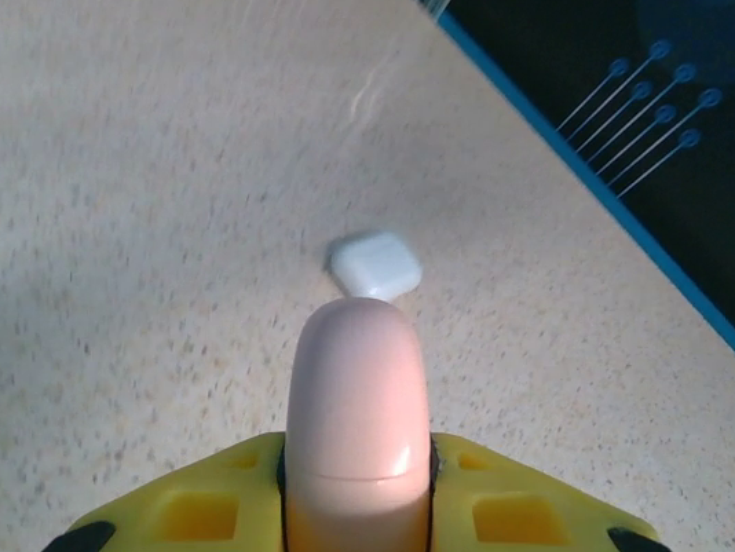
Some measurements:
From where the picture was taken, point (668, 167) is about 59.5 cm away.
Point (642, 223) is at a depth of 62.7 cm.
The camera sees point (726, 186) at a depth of 56.3 cm.
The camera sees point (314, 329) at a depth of 8.0 cm.
